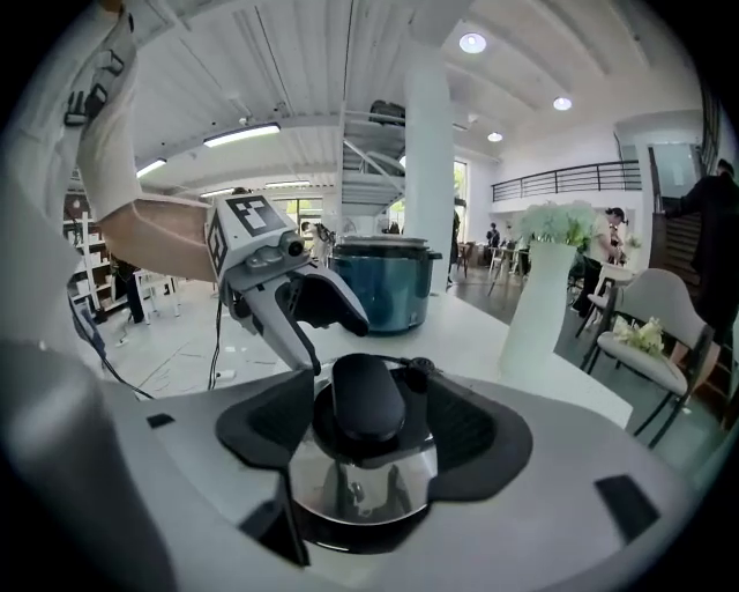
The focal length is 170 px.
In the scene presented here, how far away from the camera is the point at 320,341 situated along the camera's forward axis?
0.352 meters

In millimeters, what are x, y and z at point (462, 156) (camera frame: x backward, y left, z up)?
(-4886, -3343, 4747)

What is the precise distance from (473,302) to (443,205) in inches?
68.99

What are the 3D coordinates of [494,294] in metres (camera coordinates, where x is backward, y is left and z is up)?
(-2.470, -2.042, -0.073)

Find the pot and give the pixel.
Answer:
(386, 282)

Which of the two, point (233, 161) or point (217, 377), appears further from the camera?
point (233, 161)

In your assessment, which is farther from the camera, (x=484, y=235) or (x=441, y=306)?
(x=484, y=235)

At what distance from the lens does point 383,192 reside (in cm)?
150.4

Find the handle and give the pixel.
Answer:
[367, 399]

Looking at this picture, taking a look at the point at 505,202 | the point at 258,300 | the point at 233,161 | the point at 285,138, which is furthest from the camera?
the point at 505,202

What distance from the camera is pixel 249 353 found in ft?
4.627

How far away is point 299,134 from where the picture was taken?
90.15 inches

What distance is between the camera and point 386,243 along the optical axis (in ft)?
1.052

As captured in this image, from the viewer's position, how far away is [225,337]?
1.601 metres

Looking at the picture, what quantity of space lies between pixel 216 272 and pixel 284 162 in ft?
15.463

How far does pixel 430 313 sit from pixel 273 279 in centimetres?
47.1

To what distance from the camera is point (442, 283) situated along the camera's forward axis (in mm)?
1062

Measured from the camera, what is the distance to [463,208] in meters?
5.500

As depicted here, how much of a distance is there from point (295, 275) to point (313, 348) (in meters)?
0.091
